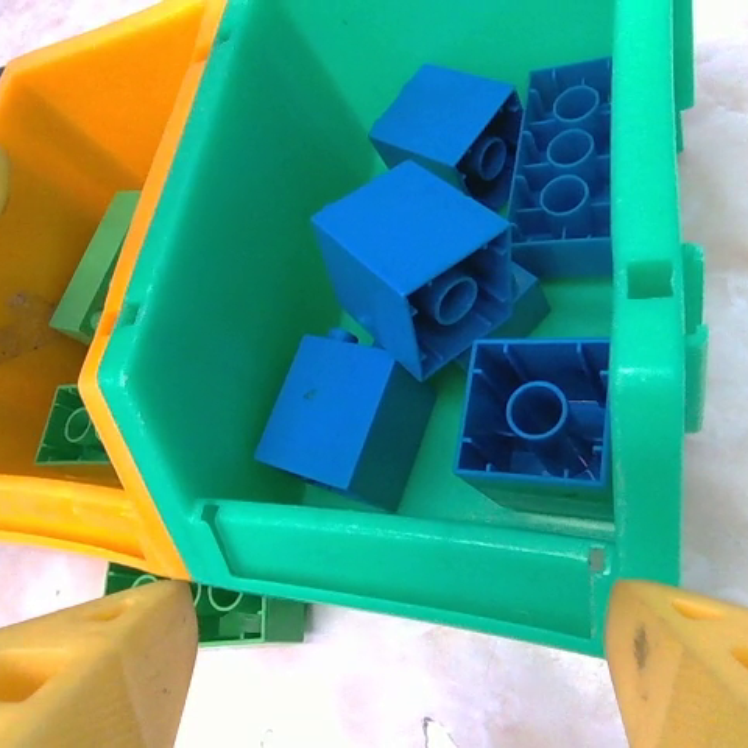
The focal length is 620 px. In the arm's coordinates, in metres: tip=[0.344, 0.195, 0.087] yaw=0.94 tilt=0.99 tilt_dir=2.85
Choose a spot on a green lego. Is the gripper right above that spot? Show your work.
Green lego: pixel (77, 315)
Where the gripper would land: (487, 628)
Error right in the image: about -0.155 m
Error up in the image: about 0.115 m
Image right, in the arm's axes = (cos(yaw), sin(yaw)) = (cos(0.94), sin(0.94)) = (0.590, 0.808)
Image up, in the arm's axes = (-sin(yaw), cos(yaw)) = (-0.808, 0.590)
Move = error right * image right + error up * image up = -0.155 * (0.590, 0.808) + 0.115 * (-0.808, 0.590) = (-0.184, -0.057) m
Goal = tip + move = (0.344, 0.195) + (-0.184, -0.057) = (0.160, 0.138) m
Distance to move = sqrt((-0.184)^2 + (-0.057)^2) = 0.193 m
Lined up (within 0.02 m)? 0.193 >= 0.02, so no
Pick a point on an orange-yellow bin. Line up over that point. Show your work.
Orange-yellow bin: pixel (88, 112)
Where the gripper would land: (487, 628)
Error right in the image: about -0.143 m
Error up in the image: about 0.193 m
Image right, in the arm's axes = (cos(yaw), sin(yaw)) = (cos(0.94), sin(0.94)) = (0.590, 0.808)
Image up, in the arm's axes = (-sin(yaw), cos(yaw)) = (-0.808, 0.590)
Move = error right * image right + error up * image up = -0.143 * (0.590, 0.808) + 0.193 * (-0.808, 0.590) = (-0.240, -0.002) m
Goal = tip + move = (0.344, 0.195) + (-0.240, -0.002) = (0.104, 0.193) m
Distance to move = sqrt((-0.240)^2 + (-0.002)^2) = 0.240 m
Lined up before the move (within 0.02 m)? 0.240 >= 0.02, so no
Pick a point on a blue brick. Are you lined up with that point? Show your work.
Blue brick: pixel (416, 253)
Where the gripper would land: (487, 628)
Error right in the image: about -0.002 m
Error up in the image: about 0.075 m
Image right, in the arm's axes = (cos(yaw), sin(yaw)) = (cos(0.94), sin(0.94)) = (0.590, 0.808)
Image up, in the arm's axes = (-sin(yaw), cos(yaw)) = (-0.808, 0.590)
Move = error right * image right + error up * image up = -0.002 * (0.590, 0.808) + 0.075 * (-0.808, 0.590) = (-0.062, 0.043) m
Goal = tip + move = (0.344, 0.195) + (-0.062, 0.043) = (0.282, 0.238) m
Distance to move = sqrt((-0.062)^2 + 0.043^2) = 0.075 m
Lined up (within 0.02 m)? 0.075 >= 0.02, so no
